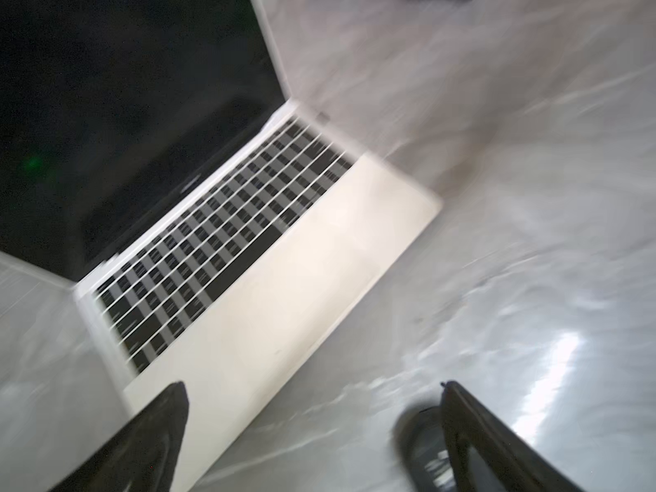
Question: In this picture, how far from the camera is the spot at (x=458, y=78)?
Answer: Around 32.9 cm.

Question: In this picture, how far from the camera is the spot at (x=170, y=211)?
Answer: Around 29.1 cm.

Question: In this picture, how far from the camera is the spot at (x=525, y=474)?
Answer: Around 6.3 cm.

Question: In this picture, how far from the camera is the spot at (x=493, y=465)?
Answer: Around 7.2 cm.

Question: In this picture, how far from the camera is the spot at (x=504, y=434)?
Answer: Around 7.3 cm.

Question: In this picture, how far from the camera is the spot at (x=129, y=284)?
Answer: Around 26.3 cm.

